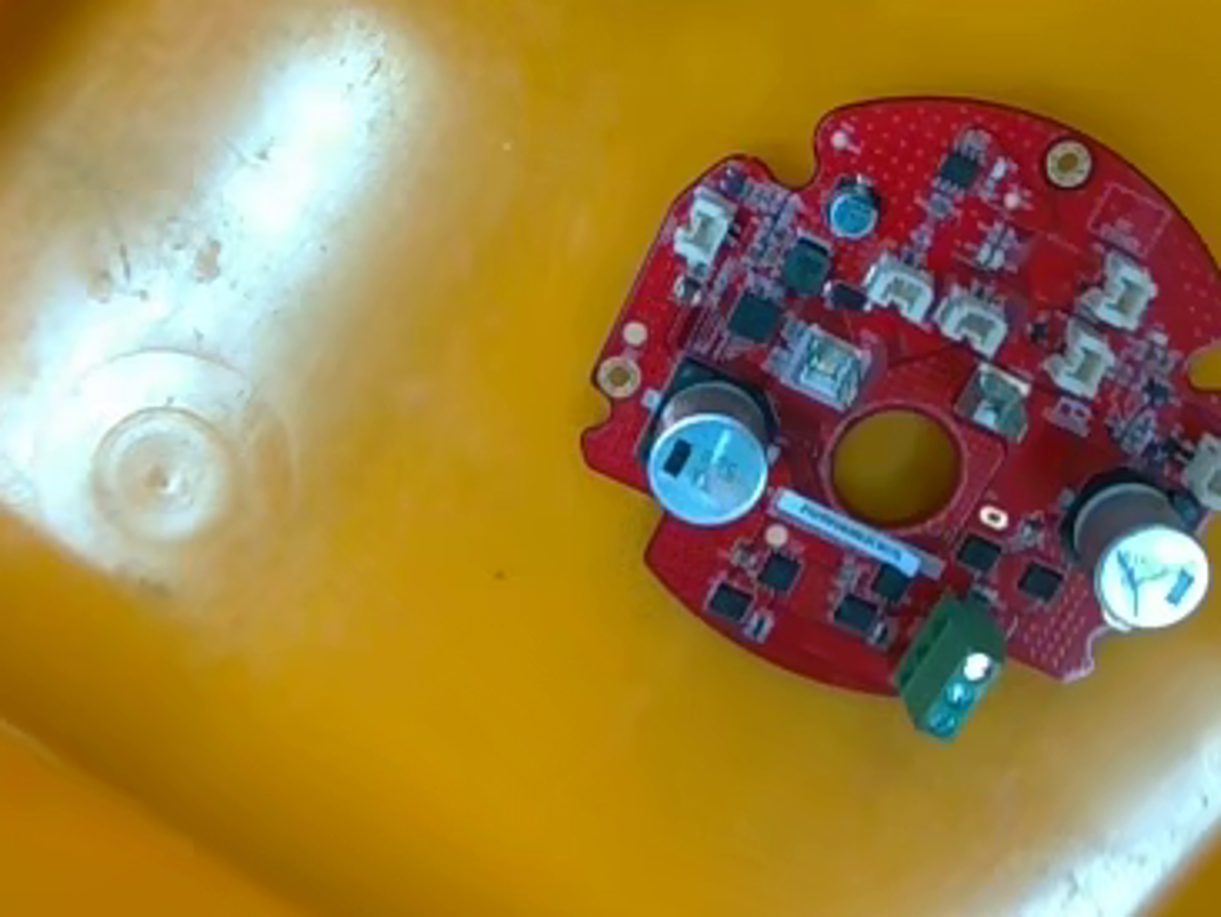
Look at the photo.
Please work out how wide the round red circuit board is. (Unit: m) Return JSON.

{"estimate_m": 0.092}

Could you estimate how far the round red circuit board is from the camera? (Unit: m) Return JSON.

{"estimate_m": 0.188}

